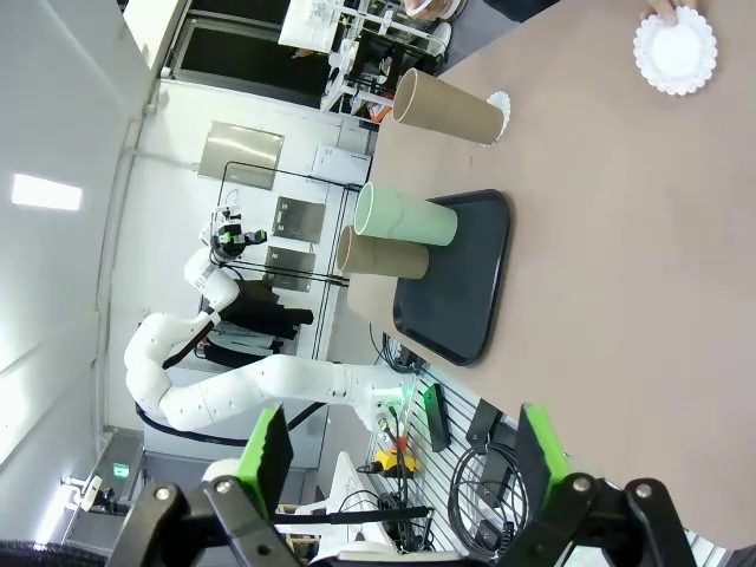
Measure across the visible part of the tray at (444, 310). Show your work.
Actual size ≈ 26.8 cm
Edge pixels: (433, 351), (473, 192)
Size in the image = √((473 − 433)² + (351 − 192)²) = 164 px
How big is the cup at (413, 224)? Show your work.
Actual size ≈ 17.0 cm
Edge pixels: (357, 206), (453, 238)
Size in the image = √((453 − 357)² + (238 − 206)²) = 101 px
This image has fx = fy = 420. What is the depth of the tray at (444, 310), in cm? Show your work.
Depth = focal length × actual size / size in the image = 420 × 26.8 / 164 = 68.6 cm
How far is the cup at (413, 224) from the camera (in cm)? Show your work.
Depth = focal length × actual size / size in the image = 420 × 17.0 / 101 = 70.7 cm
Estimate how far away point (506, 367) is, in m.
0.529
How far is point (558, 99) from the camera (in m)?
0.490
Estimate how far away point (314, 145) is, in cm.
442.8
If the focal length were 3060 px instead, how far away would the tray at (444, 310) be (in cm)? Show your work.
Depth = focal length × actual size / size in the image = 3060 × 26.8 / 164 = 500.0 cm
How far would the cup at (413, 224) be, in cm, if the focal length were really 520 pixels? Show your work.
Depth = focal length × actual size / size in the image = 520 × 17.0 / 101 = 87.5 cm
